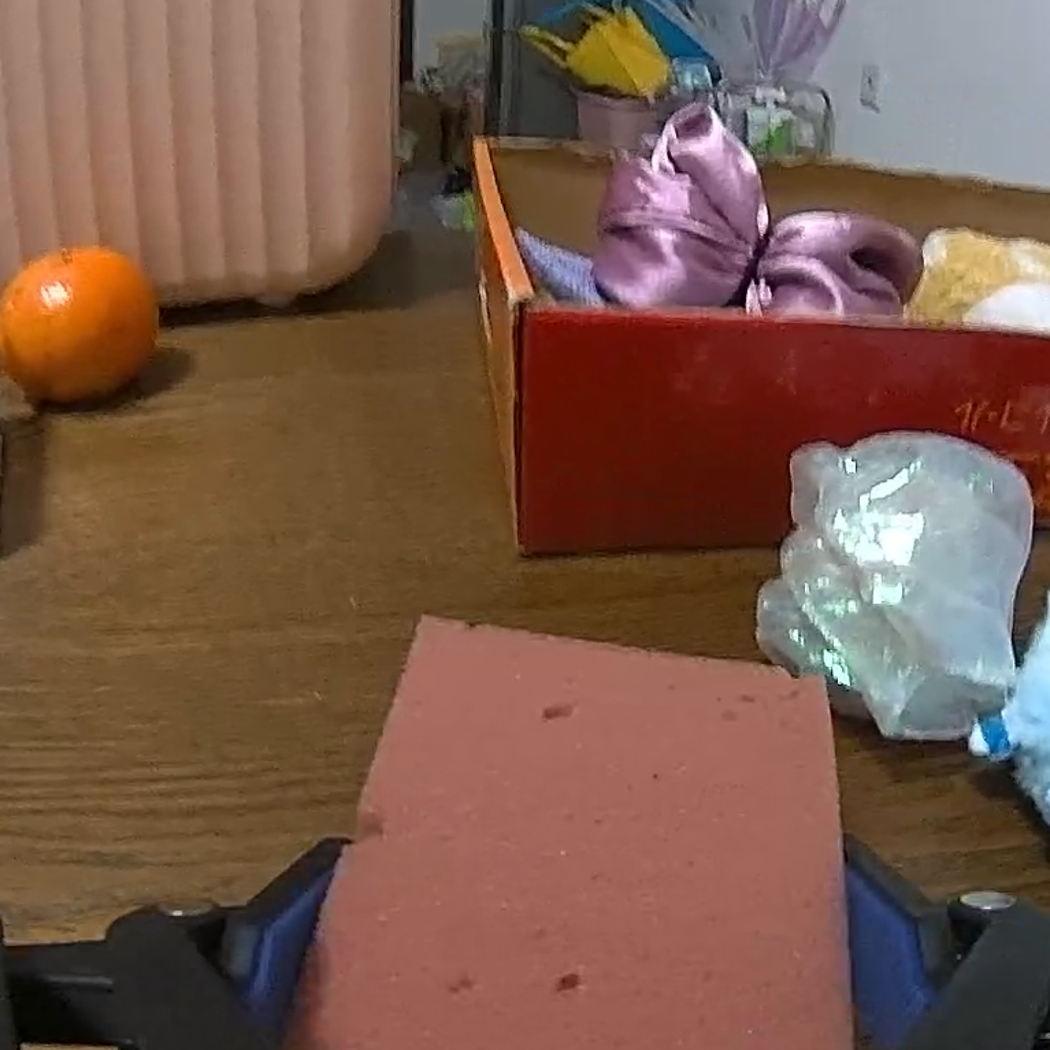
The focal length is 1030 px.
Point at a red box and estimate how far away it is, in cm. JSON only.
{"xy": [638, 427], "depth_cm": 25.5}
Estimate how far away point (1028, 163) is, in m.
1.297
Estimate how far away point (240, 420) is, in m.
0.335
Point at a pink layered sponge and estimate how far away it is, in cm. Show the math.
Position in the image: (585, 922)
Edges: (331, 888), (842, 896)
Size in the image = √((842 − 331)² + (896 − 888)²) = 511 px
Real size ≈ 6.6 cm
Depth = focal length × real size / size in the image = 1030 × 6.6 / 511 = 13.3 cm
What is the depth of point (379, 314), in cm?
42.0
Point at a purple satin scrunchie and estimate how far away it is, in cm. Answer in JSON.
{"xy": [683, 223], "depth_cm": 29.1}
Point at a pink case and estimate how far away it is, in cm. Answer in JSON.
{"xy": [30, 32], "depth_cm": 31.2}
